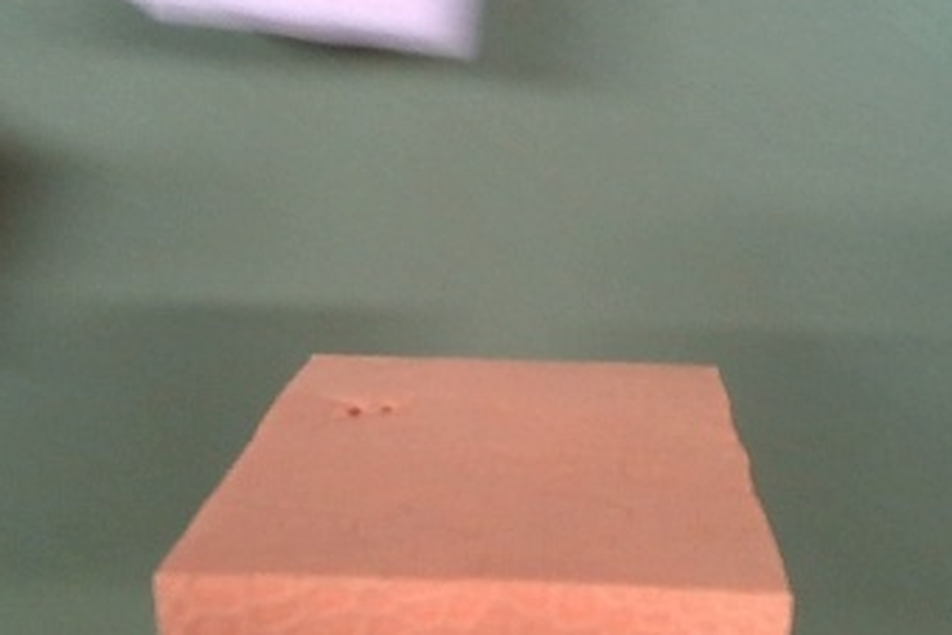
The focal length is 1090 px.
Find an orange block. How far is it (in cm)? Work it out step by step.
Location: (467, 583)
Opposite edges: (155, 591), (787, 591)
Size in the image = 787 - 155 = 632 px
True size ≈ 6.1 cm
Distance from the camera = focal length · true size / size in the image = 1090 · 6.1 / 632 = 10.5 cm
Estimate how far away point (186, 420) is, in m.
0.284
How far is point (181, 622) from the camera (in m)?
0.105
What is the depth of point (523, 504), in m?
0.121
